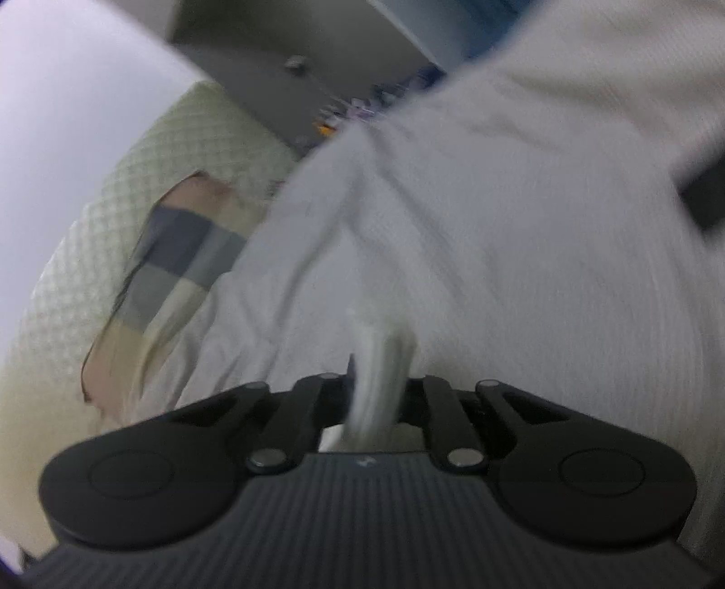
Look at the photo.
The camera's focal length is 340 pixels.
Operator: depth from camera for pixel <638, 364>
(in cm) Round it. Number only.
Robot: 10
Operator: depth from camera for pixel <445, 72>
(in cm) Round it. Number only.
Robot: 106
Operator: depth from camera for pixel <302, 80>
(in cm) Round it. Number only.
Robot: 119
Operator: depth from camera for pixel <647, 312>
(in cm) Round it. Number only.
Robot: 11
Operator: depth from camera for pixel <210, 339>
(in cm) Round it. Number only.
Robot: 52
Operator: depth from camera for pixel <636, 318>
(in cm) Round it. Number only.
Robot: 11
